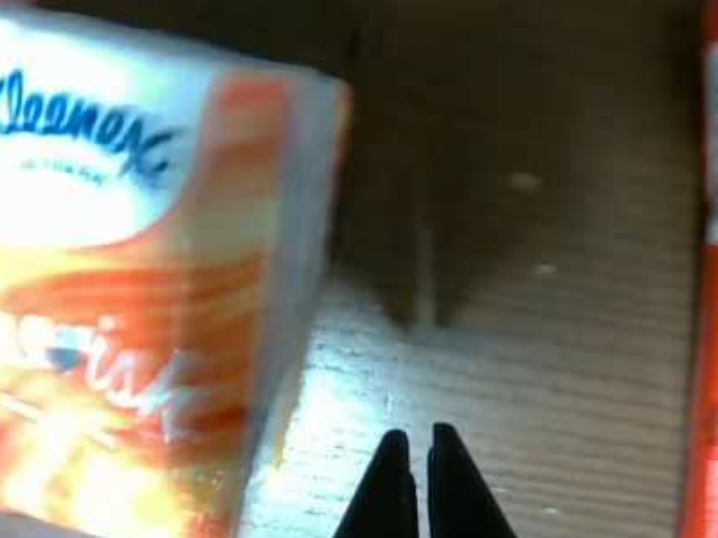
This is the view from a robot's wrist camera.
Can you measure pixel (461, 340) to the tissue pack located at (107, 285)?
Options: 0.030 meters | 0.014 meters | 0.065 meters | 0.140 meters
0.065 meters

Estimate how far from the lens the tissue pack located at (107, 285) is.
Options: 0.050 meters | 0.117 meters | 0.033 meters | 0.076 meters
0.076 meters

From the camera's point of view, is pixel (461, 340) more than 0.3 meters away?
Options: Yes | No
No

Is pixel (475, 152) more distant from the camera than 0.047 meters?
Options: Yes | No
Yes

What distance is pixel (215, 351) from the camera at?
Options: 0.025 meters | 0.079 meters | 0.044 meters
0.079 meters

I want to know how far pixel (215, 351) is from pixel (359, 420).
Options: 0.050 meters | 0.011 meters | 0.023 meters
0.050 meters

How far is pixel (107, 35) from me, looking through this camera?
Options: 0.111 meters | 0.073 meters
0.073 meters

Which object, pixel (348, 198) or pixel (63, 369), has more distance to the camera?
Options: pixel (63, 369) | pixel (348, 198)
pixel (348, 198)

